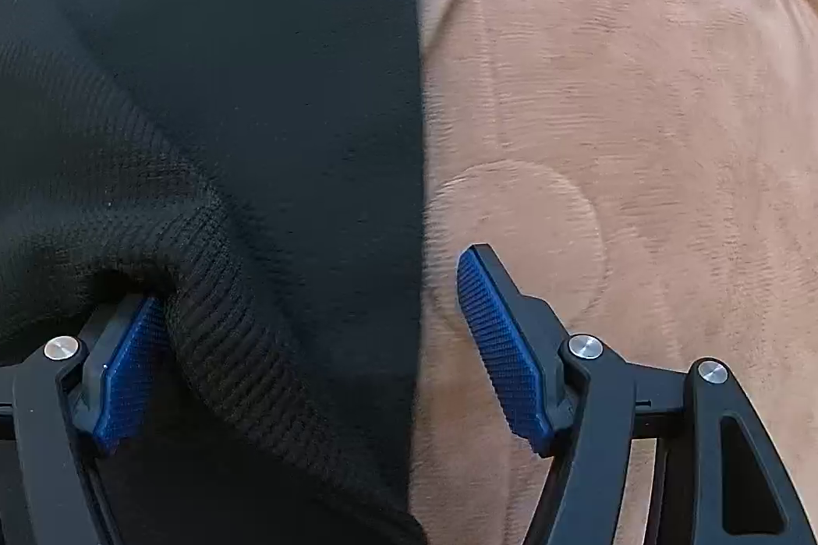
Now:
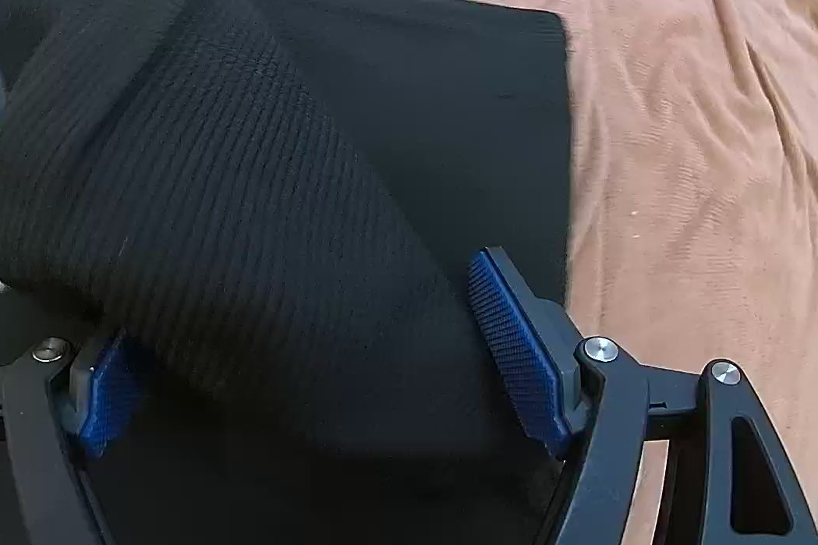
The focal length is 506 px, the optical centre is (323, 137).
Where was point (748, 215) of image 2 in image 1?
out of view
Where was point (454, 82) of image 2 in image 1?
out of view
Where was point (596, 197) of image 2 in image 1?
out of view
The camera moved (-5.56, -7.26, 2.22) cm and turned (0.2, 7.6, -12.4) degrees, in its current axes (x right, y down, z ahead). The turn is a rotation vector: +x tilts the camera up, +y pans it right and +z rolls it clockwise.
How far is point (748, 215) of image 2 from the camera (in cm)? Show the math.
In image 1: out of view, so can't triangulate
Depth ≈ 16.7 cm
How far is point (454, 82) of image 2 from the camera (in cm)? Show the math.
In image 1: out of view, so can't triangulate
Depth ≈ 17.0 cm
